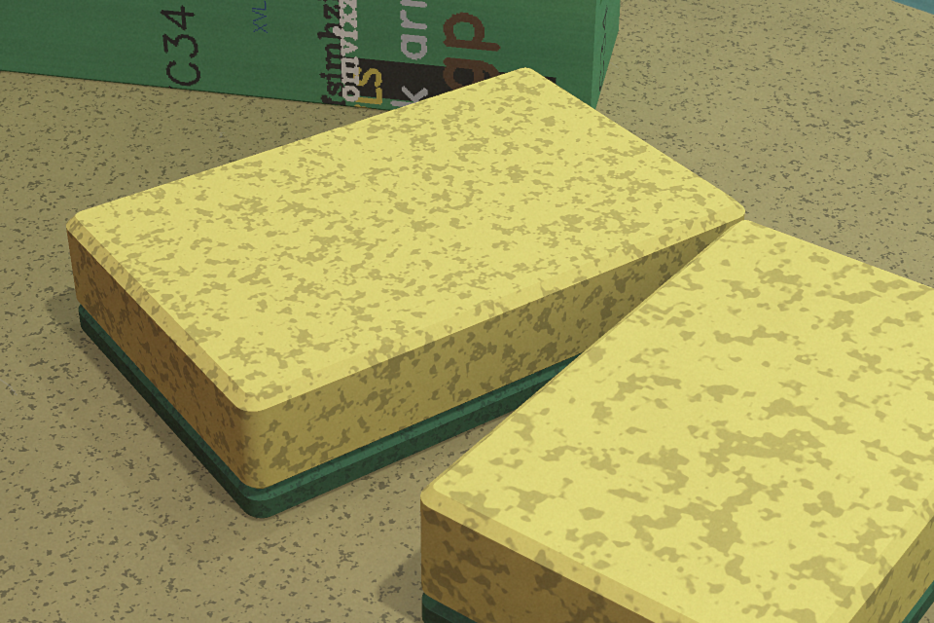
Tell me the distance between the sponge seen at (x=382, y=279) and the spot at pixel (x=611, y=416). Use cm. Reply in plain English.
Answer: 5.8 cm
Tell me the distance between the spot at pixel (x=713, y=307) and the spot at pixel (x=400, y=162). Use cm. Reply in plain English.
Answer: 7.9 cm
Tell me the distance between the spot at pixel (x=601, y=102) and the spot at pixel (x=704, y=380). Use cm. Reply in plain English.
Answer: 15.4 cm
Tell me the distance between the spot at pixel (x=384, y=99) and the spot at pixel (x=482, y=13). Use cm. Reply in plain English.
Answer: 3.5 cm
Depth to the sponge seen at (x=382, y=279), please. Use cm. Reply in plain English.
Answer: The sponge seen at (x=382, y=279) sits about 32.6 cm away.
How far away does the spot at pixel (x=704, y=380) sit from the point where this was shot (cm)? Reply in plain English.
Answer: Around 29.8 cm.
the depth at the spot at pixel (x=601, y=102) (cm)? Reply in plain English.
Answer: Roughly 43.8 cm.
